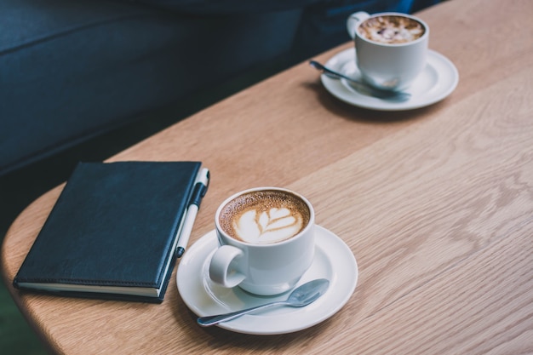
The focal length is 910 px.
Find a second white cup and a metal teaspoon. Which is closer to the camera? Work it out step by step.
Second white cup: pixel (389, 48), depth ~ 99.8 cm
Metal teaspoon: pixel (293, 300), depth ~ 75.7 cm
Compare the depths: 75.7 < 99.8
Answer: metal teaspoon
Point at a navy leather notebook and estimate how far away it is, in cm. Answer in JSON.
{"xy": [112, 231], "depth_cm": 84.2}
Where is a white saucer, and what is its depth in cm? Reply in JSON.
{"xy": [278, 317], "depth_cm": 74.7}
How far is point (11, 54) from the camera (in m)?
1.280
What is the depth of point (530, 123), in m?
0.970
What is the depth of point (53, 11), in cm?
133.7
